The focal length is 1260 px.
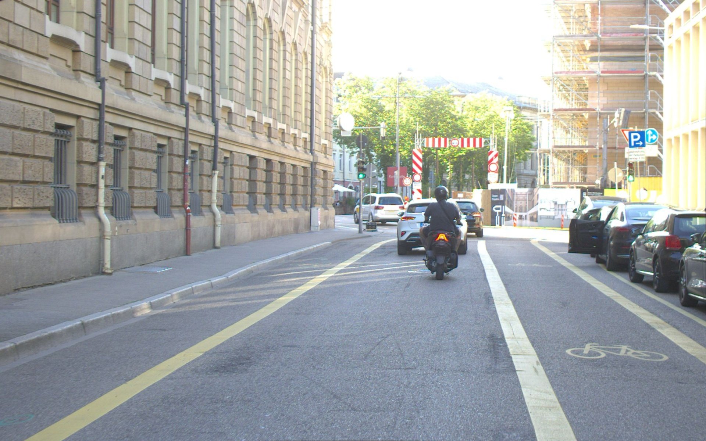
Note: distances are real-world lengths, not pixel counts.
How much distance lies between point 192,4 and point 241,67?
7105mm

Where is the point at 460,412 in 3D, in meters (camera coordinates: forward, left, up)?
(8.92, -0.78, -1.38)

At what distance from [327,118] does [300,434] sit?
4714 centimetres

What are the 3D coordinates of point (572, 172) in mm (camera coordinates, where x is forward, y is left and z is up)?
(77376, -13614, 2625)

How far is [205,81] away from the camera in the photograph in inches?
1266

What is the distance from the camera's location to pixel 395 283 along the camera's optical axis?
2196 centimetres

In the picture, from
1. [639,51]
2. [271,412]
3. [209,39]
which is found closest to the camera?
[271,412]

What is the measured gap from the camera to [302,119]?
50265mm

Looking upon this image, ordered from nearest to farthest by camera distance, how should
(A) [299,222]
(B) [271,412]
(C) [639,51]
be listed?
(B) [271,412]
(A) [299,222]
(C) [639,51]

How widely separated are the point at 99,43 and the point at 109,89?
83 centimetres

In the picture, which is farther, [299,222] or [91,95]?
[299,222]

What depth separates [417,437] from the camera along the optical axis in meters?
7.87

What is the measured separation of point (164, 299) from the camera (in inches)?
727

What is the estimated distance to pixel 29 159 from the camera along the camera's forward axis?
18.4 metres

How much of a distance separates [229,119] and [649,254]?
51.3ft

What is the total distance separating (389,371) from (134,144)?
15161 mm

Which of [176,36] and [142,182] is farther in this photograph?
[176,36]

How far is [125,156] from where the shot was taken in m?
24.7

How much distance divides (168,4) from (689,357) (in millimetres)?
18778

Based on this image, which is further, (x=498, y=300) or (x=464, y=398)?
(x=498, y=300)

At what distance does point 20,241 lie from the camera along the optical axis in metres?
17.9

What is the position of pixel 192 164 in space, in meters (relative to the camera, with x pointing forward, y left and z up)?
(29.57, 3.72, 1.21)

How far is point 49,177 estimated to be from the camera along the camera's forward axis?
64.1ft
